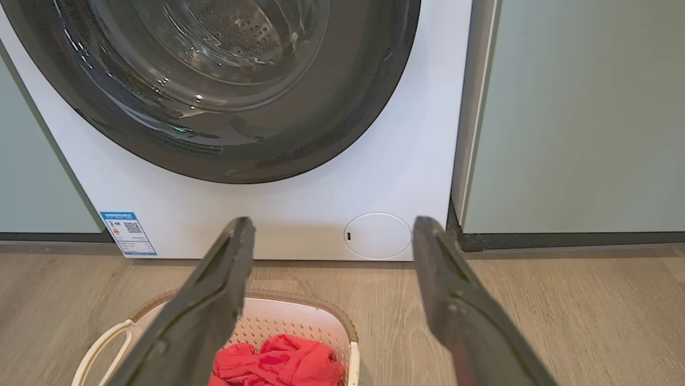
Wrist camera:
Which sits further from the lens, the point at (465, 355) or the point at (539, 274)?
the point at (539, 274)
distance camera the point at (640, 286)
677mm
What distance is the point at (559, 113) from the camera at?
533mm
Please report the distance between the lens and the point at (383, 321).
653mm
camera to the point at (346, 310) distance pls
668mm
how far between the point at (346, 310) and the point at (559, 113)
438mm
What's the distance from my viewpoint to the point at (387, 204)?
625mm
